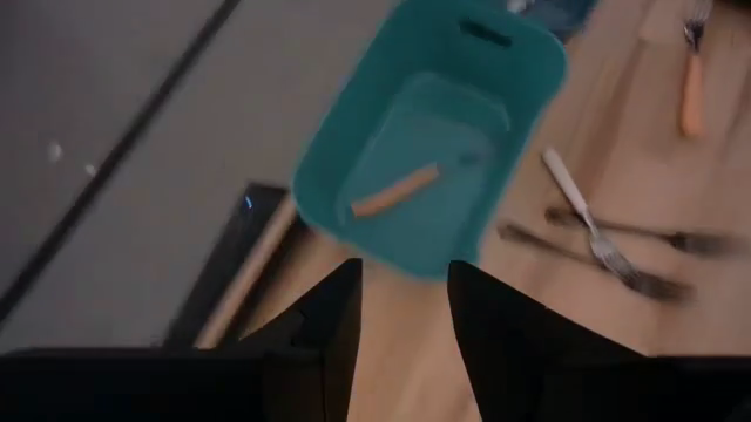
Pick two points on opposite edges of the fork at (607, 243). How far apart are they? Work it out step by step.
Real size ≈ 16.6 cm
Edge pixels: (552, 176), (650, 295)
Size in pixels = sqrt((650 - 552)^2 + (295 - 176)^2) = 154 px
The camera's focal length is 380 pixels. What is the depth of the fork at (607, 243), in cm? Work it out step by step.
Distance from the camera = focal length * real size / size in pixels = 380 * 16.6 / 154 = 41.0 cm
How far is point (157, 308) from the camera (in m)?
1.274
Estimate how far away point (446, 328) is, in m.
0.416
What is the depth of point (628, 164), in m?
0.449
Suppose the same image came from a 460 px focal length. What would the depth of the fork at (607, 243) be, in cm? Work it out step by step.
Distance from the camera = focal length * real size / size in pixels = 460 * 16.6 / 154 = 49.6 cm
